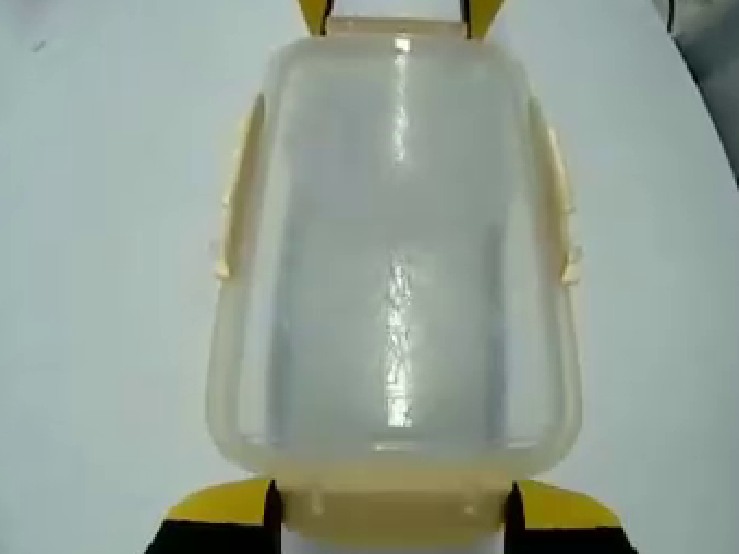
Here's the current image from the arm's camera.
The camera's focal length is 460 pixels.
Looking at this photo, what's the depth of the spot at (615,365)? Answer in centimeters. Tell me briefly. Looking through the camera, the spot at (615,365) is about 21.5 cm away.
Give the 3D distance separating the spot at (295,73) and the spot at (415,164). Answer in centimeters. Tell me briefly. From the spot at (295,73) to the spot at (415,164) it is 7.2 cm.
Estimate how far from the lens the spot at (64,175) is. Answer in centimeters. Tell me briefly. The spot at (64,175) appears at a camera distance of 27.1 cm.
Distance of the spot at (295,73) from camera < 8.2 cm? No
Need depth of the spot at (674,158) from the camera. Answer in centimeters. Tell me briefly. The range from the camera to the spot at (674,158) is 26.2 cm.
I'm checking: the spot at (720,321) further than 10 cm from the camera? Yes
